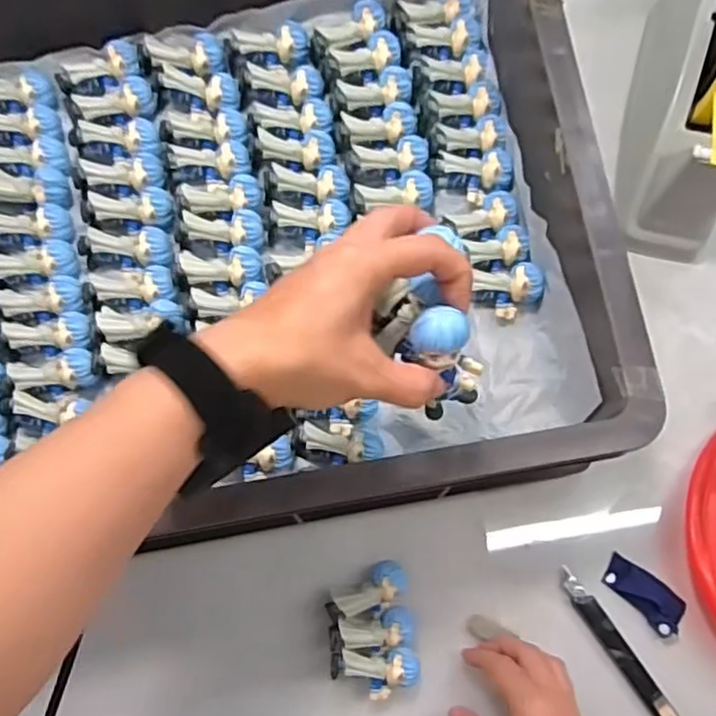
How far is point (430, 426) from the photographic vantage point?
18.86 inches

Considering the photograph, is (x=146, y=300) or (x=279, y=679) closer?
(x=279, y=679)

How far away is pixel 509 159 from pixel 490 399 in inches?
7.01

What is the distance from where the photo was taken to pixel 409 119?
1.741 feet

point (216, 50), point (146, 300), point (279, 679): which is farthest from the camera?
point (216, 50)

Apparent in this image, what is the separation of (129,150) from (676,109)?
400 millimetres

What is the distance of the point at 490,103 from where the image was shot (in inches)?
21.12

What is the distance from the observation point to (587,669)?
1.468 ft

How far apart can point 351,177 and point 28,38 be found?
263mm

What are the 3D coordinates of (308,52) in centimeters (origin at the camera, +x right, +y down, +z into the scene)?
(-3.7, -22.1, 56.0)

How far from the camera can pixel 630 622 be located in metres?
0.460

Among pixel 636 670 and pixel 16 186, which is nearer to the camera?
pixel 636 670

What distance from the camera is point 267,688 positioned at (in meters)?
0.439

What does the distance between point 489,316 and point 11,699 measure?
0.381 meters

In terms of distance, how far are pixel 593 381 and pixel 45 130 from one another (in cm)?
42.9

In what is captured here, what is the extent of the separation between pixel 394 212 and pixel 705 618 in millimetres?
368

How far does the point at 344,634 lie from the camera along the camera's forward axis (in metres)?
0.428

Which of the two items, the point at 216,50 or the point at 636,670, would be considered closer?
the point at 636,670

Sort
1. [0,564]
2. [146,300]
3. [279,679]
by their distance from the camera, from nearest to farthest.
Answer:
1. [0,564]
2. [279,679]
3. [146,300]

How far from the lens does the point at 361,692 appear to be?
442 millimetres

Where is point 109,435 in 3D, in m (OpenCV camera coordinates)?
(-0.093, 0.031, 0.248)

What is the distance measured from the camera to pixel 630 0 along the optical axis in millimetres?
628

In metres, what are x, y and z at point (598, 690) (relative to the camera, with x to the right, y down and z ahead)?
(0.175, 0.241, 0.441)
